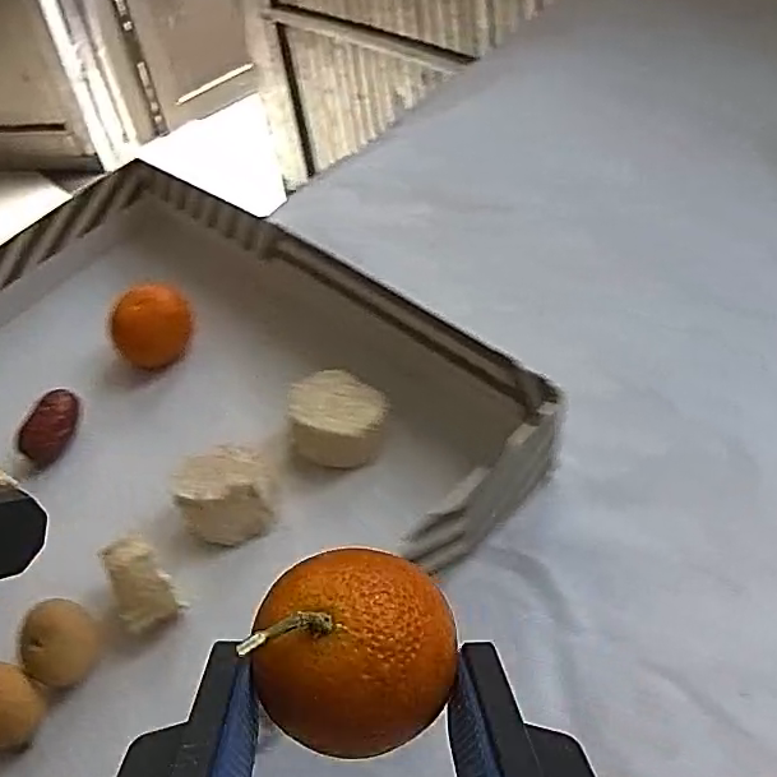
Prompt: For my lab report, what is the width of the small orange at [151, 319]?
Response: Something like 3.1 centimeters.

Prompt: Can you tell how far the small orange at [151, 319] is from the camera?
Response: About 27.3 centimeters.

